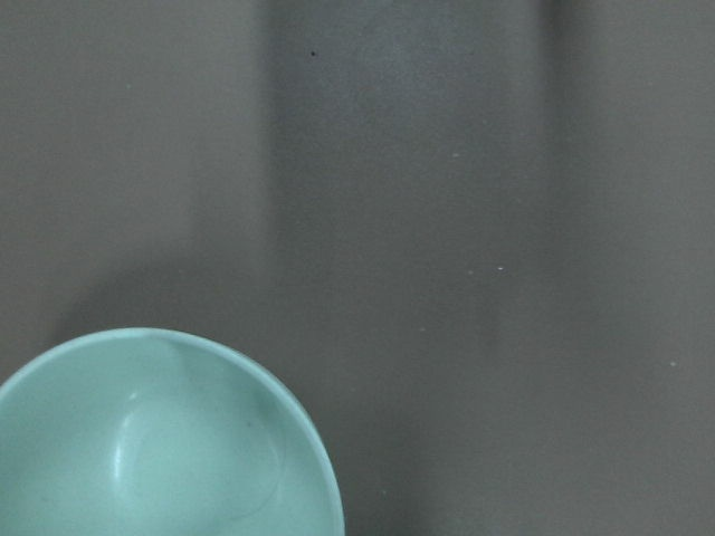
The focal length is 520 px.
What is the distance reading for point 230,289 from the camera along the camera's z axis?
0.23m

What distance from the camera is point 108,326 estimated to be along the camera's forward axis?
0.23 metres

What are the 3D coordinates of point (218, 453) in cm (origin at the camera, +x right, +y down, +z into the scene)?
(-6.0, 8.0, 21.9)

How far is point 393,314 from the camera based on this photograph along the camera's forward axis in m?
0.22

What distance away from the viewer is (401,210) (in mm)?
225

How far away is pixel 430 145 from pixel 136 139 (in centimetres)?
13.1

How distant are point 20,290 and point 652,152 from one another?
0.28m

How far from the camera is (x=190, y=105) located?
23.0cm

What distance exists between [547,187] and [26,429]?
0.740 feet

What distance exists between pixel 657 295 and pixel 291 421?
6.36 inches

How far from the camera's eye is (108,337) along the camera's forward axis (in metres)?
0.17

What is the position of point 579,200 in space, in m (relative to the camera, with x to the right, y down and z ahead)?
(0.095, -0.028, 0.222)

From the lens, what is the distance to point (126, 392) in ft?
0.69

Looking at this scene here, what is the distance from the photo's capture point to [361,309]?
22.4cm

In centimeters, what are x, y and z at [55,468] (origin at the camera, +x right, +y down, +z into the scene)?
(-11.9, 7.9, 20.2)

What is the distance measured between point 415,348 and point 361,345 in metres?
0.02

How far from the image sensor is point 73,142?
23.1 centimetres

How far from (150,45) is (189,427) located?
16.9cm
